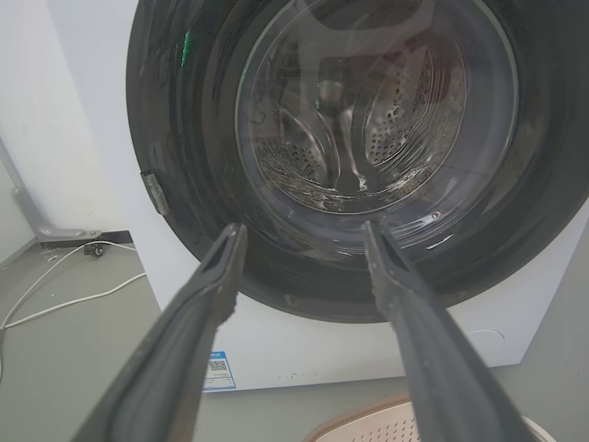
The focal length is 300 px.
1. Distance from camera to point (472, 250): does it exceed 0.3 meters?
Yes.
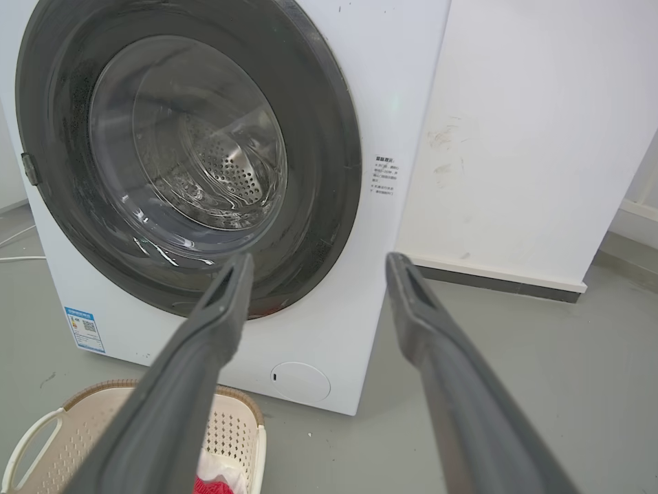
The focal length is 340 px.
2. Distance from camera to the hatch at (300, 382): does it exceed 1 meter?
No.
